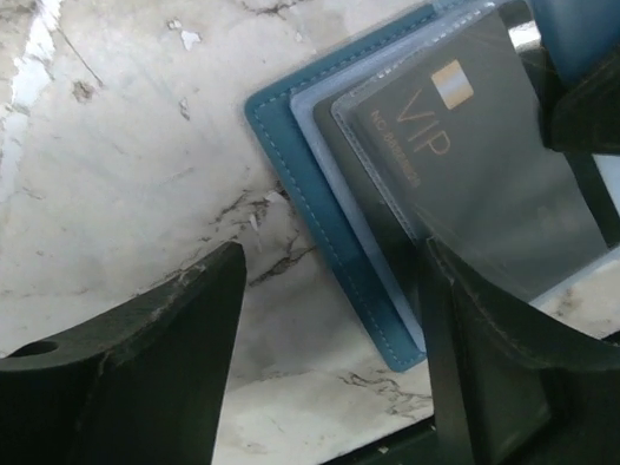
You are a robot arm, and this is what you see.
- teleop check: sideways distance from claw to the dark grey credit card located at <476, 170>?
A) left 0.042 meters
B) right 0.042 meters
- B
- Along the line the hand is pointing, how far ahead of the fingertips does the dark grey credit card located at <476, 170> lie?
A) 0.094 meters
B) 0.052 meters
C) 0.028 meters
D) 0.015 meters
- D
